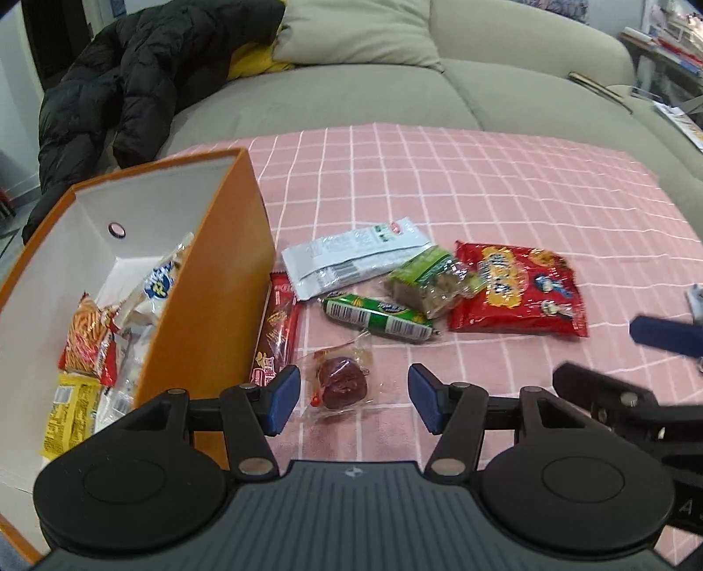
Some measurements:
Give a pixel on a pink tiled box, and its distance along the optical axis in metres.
I don't see any pink tiled box in this image.

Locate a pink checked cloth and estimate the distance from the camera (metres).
(483, 198), 0.35 m

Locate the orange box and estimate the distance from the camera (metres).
(211, 281), 0.17 m

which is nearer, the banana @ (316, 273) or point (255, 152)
There isn't a banana in this view.

